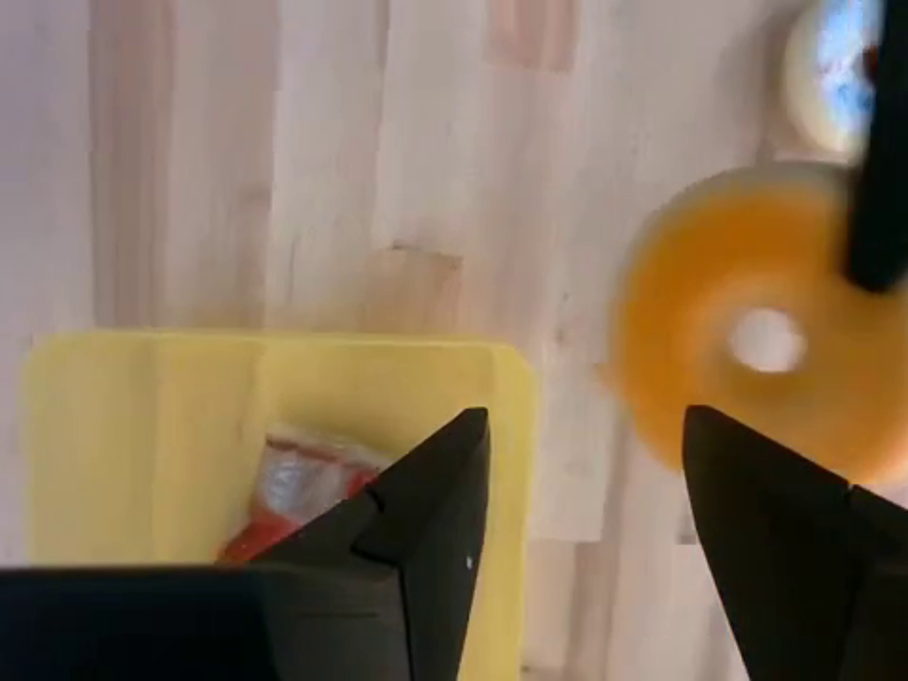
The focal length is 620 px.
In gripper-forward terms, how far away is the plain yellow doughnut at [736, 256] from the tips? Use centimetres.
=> 3.6cm
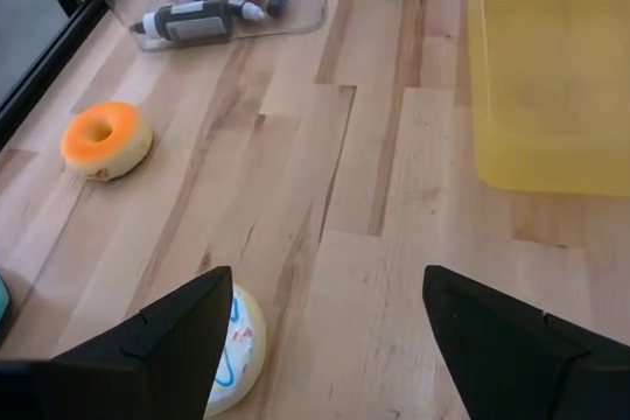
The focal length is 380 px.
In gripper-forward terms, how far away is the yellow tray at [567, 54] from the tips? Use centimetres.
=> 26.7cm
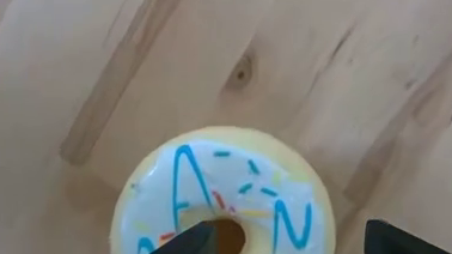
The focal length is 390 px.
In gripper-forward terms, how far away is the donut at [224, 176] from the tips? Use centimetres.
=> 2.5cm
